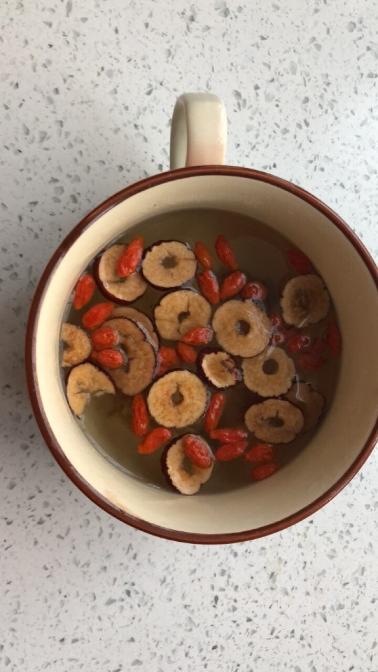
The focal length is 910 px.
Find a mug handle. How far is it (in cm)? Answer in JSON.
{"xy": [198, 131], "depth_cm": 24.0}
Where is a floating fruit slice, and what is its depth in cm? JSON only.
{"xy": [134, 357], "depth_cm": 28.6}
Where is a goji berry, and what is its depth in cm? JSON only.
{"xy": [139, 416], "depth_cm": 28.5}
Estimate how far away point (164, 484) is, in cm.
28.3
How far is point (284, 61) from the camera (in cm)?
30.0
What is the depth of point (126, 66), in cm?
28.8
